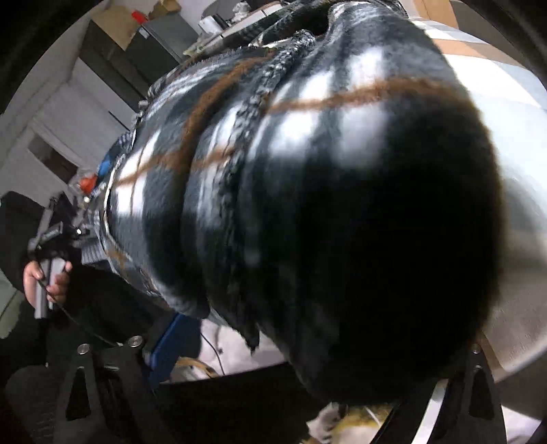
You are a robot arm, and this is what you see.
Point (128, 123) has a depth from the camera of two hundred sixteen centimetres.
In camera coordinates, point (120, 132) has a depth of two hundred twenty centimetres.
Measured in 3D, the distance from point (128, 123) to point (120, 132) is twenty-two centimetres.
